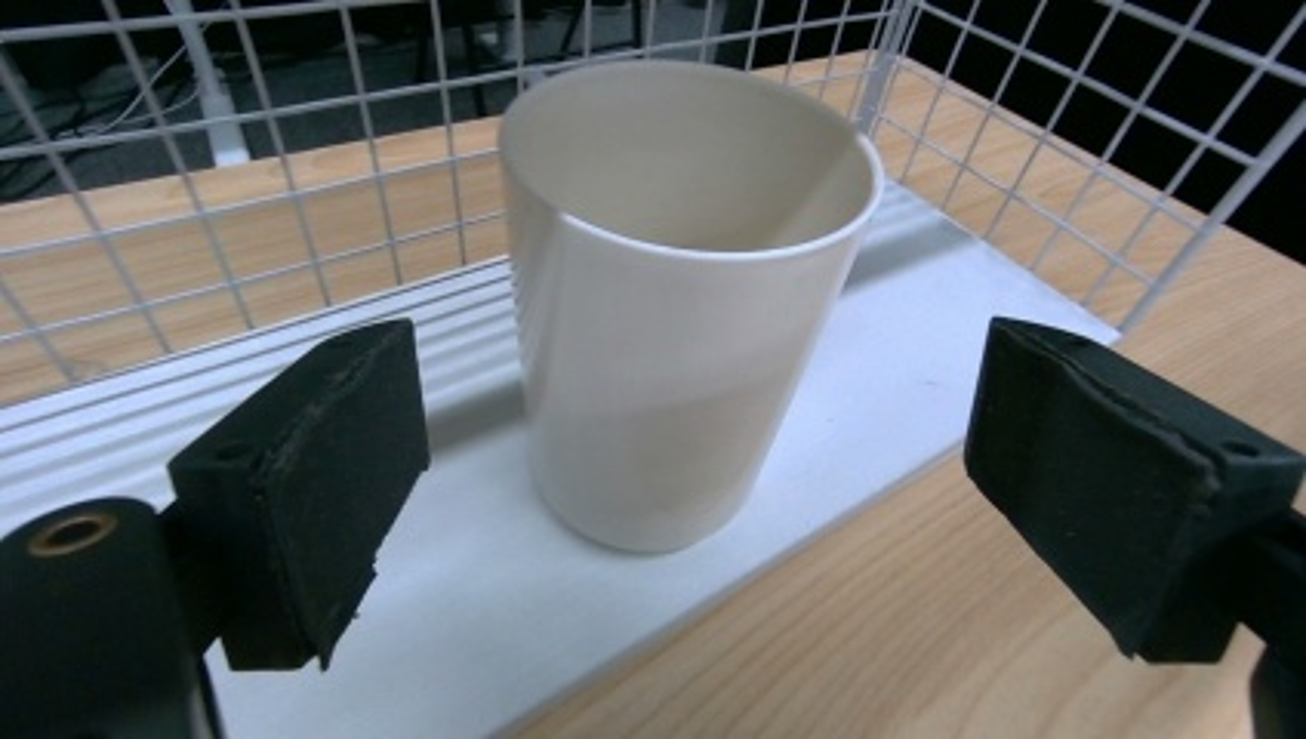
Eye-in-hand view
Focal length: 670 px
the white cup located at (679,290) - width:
6.1 centimeters
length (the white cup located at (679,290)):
11.3 centimeters
